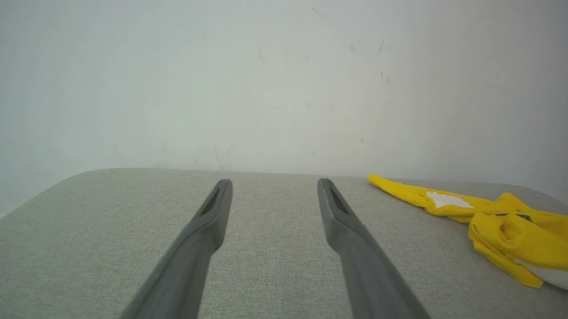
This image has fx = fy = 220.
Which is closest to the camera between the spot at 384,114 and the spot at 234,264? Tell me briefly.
The spot at 234,264, by the look of it.

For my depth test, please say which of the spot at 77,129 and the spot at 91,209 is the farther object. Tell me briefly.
I'd go with the spot at 77,129.

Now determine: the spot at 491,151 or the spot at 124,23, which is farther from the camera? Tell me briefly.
The farther one is the spot at 491,151.

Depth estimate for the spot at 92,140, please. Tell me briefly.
The depth is 58.2 cm.

